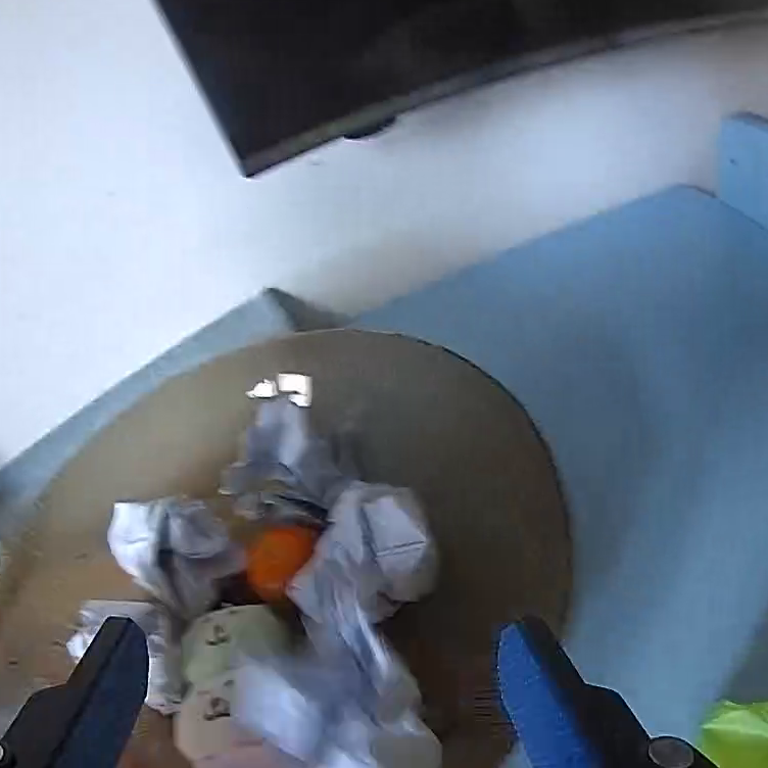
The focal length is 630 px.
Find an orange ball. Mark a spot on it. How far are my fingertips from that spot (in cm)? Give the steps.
Where the fingertips would meet: pixel (323, 635), depth ≈ 12.9 cm
Orange ball: pixel (279, 559), depth ≈ 27.8 cm
Forward = object depth − fingertip depth = 27.8 − 12.9 = 14.9 cm
Right of the fingertips ≈ -1.8 cm
Down from the fingertips ≈ 0.7 cm
Straight-line distance = √(forward² + right² + down²) = √(14.9² + (-1.8)² + 0.7²) = 15.0 cm
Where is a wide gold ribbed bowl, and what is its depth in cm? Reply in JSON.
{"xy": [496, 416], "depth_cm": 23.4}
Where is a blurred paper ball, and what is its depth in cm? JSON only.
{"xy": [343, 712], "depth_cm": 18.1}
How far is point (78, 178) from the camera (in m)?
0.328
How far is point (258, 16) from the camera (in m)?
0.210
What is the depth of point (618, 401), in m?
0.303
